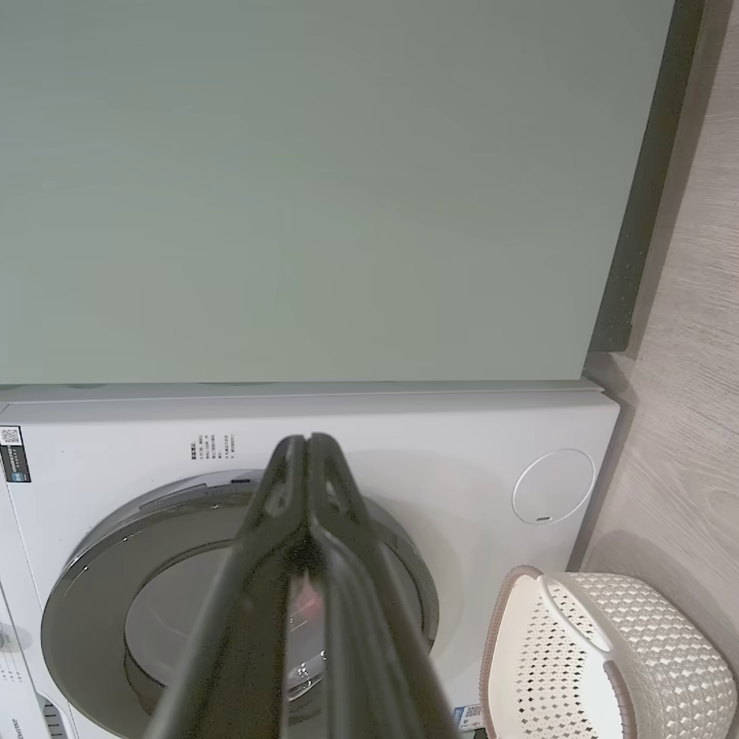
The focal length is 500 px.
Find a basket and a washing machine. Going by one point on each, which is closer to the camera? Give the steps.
Basket: pixel (630, 655), depth ≈ 48.5 cm
Washing machine: pixel (74, 489), depth ≈ 56.2 cm
Depths: 48.5 < 56.2
Closer: basket
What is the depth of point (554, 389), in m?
0.638
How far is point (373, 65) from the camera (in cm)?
45.2
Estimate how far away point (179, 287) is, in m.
0.504
